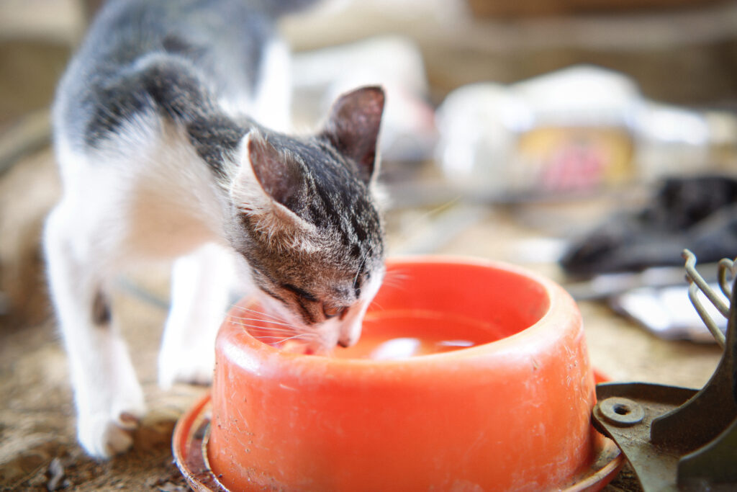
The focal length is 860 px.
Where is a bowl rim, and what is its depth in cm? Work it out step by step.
Position in the image: (474, 351)
Edge pixels: (242, 349), (575, 307)
Size in the image = √((575 − 242)² + (349 − 307)²) = 336 px
Physical size ≈ 12.5 cm
Distance = focal length × physical size / size in the image = 860 × 12.5 / 336 = 32.0 cm
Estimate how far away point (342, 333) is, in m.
0.368
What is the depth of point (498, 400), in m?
0.305
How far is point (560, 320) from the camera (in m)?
0.330
